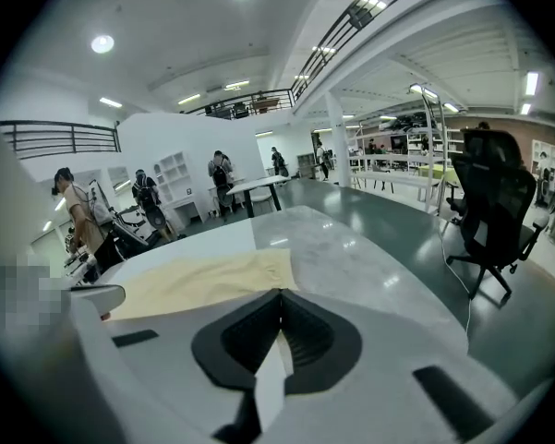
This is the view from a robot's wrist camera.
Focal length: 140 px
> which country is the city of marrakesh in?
morocco
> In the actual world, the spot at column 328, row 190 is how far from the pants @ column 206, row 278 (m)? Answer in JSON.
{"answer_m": 3.64}
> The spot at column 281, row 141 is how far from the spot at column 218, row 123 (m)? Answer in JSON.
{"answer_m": 3.12}
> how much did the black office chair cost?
can't tell from the photo
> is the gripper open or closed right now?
it looks open
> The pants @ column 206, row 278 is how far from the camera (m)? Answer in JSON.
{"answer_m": 0.29}
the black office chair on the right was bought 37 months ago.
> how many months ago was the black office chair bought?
the black office chair was bought 37 months ago.
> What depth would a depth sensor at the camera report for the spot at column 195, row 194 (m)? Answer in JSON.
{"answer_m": 3.42}
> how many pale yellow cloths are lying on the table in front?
just one
